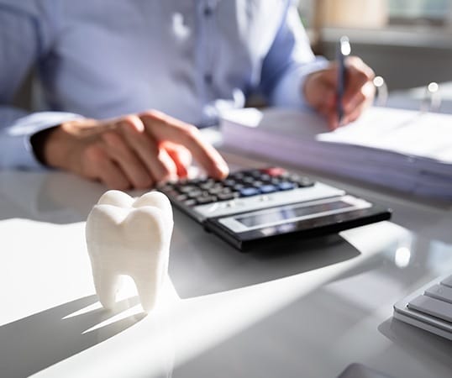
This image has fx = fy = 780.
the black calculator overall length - 18.9 cm.
